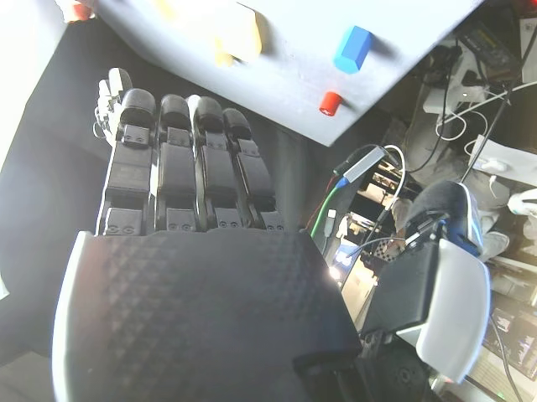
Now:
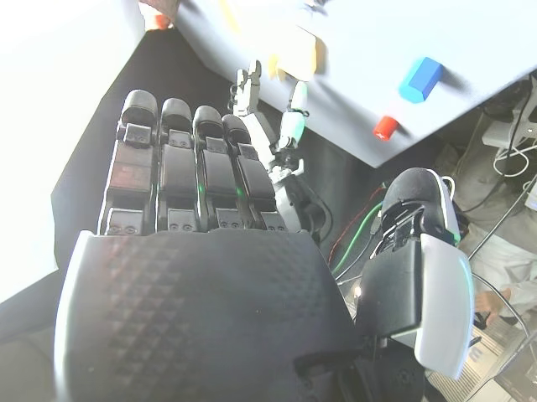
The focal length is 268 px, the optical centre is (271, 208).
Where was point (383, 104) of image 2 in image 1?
[325, 78]
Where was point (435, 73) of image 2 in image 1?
[365, 41]
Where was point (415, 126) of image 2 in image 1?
[357, 99]
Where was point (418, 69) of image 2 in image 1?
[349, 38]
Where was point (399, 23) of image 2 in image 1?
out of view
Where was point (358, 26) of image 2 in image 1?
out of view
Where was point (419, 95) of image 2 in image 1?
[353, 66]
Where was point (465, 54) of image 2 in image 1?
[390, 20]
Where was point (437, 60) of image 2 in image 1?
[365, 28]
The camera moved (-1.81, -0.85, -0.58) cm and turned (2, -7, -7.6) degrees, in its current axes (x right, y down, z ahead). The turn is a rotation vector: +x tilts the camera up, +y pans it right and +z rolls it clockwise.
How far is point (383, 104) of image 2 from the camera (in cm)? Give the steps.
In image 1: (325, 78)
Lens distortion: small
Without the rotation = (325, 78) rotated by (-2, 7, 7.6) degrees = (376, 95)
Shift in y = 95 - 104 = -9 px, too small to triangulate
Depth ≈ 42.4 cm
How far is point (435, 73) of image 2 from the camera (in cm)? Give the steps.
In image 1: (365, 41)
Lens distortion: too large to triangulate
Depth ≈ 27.6 cm
